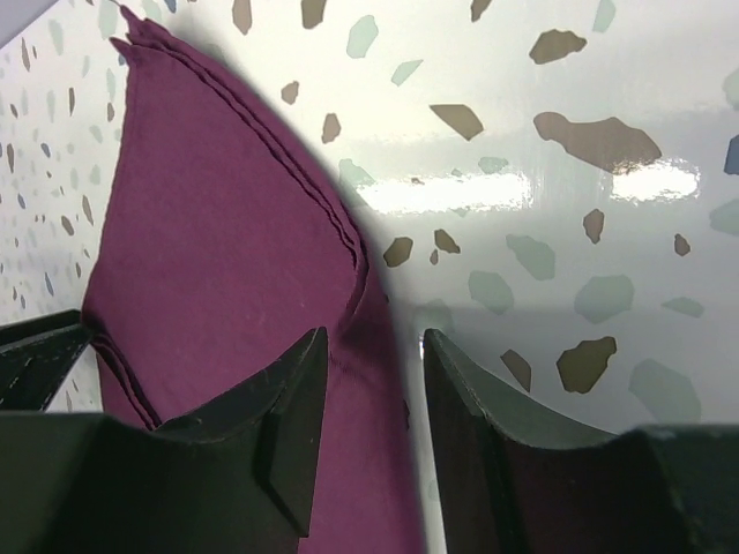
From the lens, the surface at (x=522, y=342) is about 13.7 cm away.
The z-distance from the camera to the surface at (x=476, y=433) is 7.1 cm.
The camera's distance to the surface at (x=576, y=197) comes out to 11.9 cm.
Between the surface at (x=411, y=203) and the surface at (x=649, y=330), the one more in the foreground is the surface at (x=649, y=330).
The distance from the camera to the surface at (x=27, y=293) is 42.3 cm.
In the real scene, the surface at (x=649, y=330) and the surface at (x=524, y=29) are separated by 8.5 cm, point to point.
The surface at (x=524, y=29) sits 11.8 cm from the camera.
